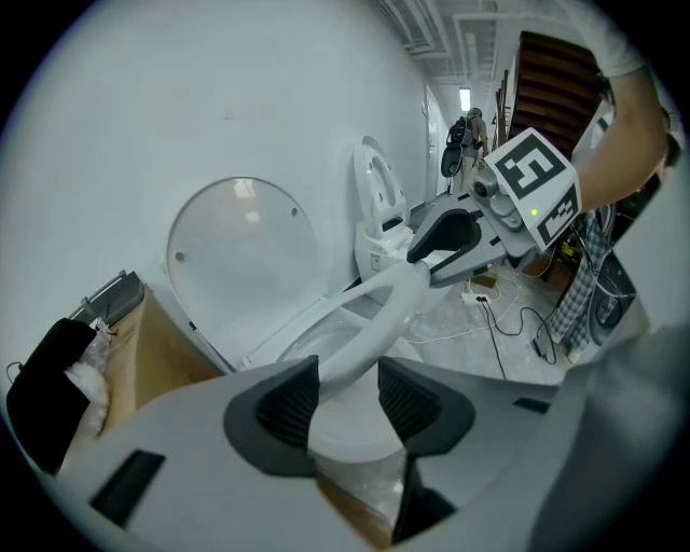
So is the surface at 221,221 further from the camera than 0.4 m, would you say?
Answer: no
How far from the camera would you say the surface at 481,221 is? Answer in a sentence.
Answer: From the viewpoint of this photo, the surface at 481,221 is 0.141 m away.
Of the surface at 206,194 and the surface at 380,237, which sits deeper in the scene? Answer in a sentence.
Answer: Between the surface at 206,194 and the surface at 380,237, the more distant from the lens is the surface at 380,237.
